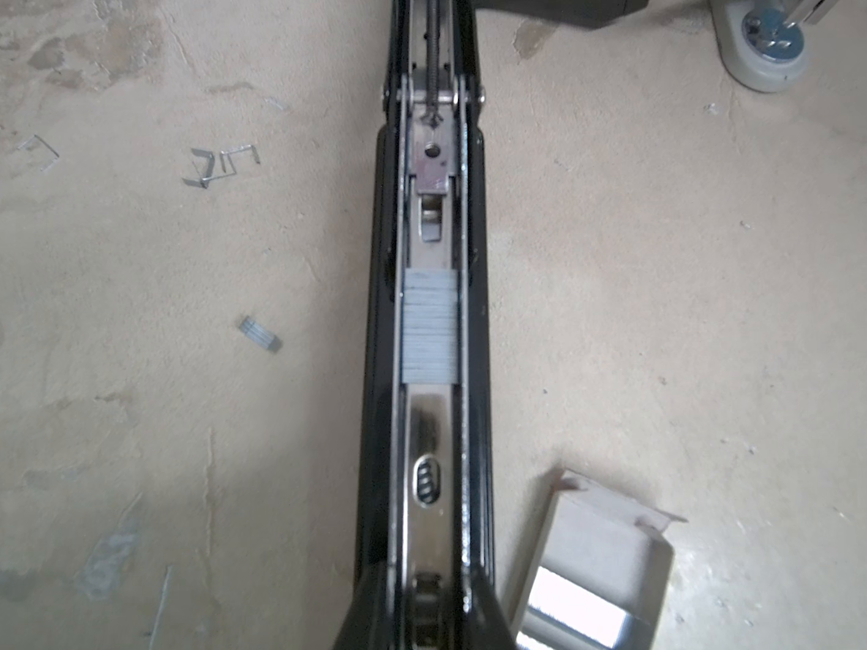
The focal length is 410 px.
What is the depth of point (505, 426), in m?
0.143
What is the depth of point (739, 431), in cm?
15.0
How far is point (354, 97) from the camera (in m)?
0.168
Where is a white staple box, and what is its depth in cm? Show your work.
Pixel: (589, 569)
Edges: (518, 589), (658, 625)
Span in pixels = √((658 − 518)² + (625 − 589)²) = 145 px
Real span ≈ 4.3 cm
Depth = focal length × real span / span in pixels = 410 × 4.3 / 145 = 12.2 cm
